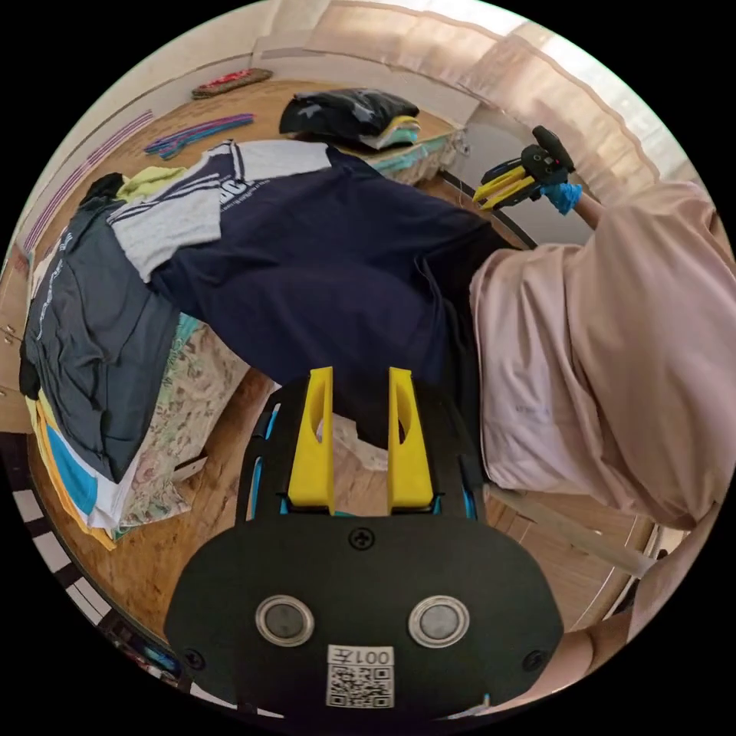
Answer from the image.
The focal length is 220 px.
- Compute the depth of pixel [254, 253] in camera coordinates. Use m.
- around 0.262 m
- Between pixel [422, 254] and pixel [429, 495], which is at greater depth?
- pixel [422, 254]
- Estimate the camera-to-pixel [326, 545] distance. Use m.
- around 0.044 m
